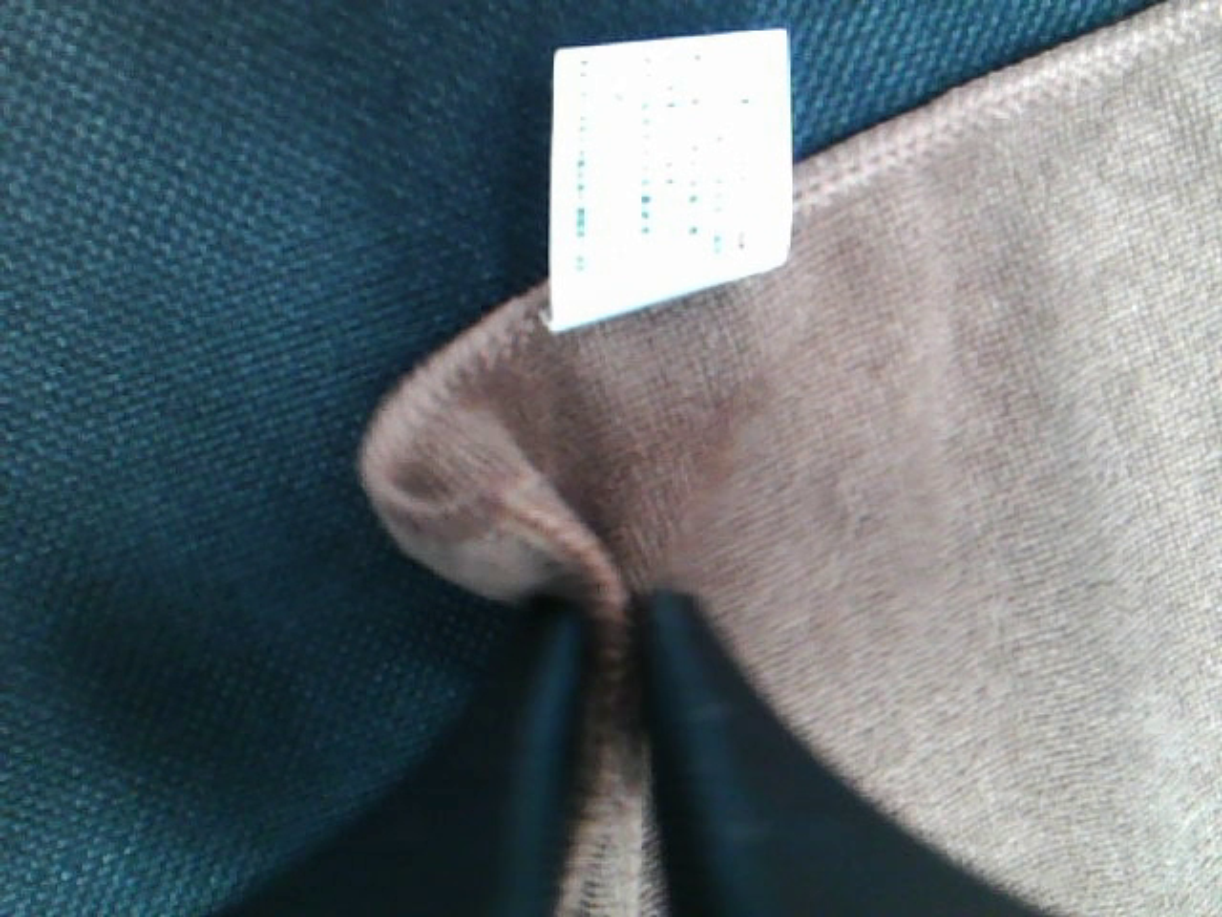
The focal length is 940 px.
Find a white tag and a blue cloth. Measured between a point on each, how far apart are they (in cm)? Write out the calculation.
White tag: pixel (673, 134), depth ≈ 11.0 cm
Blue cloth: pixel (264, 199), depth ≈ 11.0 cm
Gap across the image ≈ 4.8 cm
Depth gap = 11.0 - 11.0 = 0.0 cm
Straight-line distance = √(gap across the image² + depth gap²) = √(4.8² + 0.0²) = 4.8 cm
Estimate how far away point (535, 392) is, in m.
0.115
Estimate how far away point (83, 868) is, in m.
0.116
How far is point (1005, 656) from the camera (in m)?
0.133
